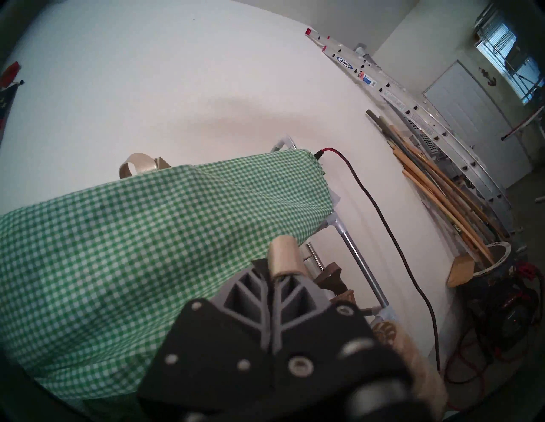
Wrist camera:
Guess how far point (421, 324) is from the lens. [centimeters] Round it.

74 centimeters from the camera.

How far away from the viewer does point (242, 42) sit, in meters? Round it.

The depth is 1.20 meters.

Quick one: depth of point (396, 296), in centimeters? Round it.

74 centimeters.

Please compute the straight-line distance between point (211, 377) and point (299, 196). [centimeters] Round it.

Somewhere around 25 centimeters.

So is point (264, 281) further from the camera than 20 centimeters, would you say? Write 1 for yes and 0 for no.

0

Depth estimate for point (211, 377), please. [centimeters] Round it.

It's about 5 centimeters away.

